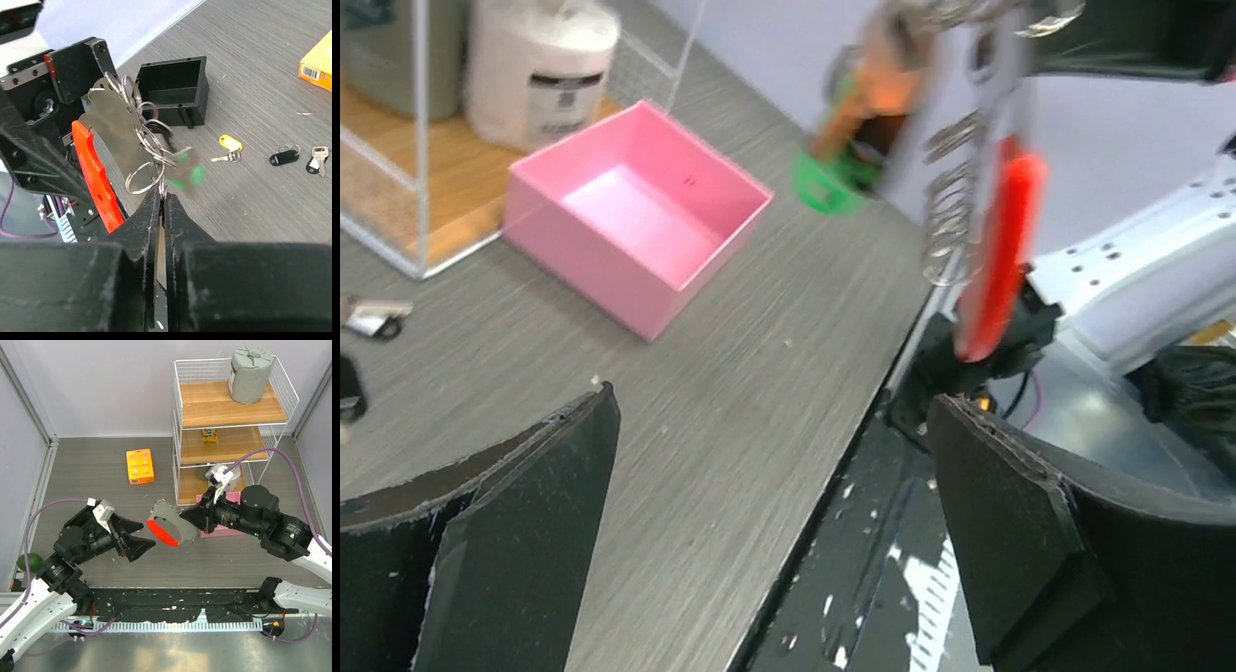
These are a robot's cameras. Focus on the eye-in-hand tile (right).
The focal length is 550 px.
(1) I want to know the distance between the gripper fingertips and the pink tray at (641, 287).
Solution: 28.1 cm.
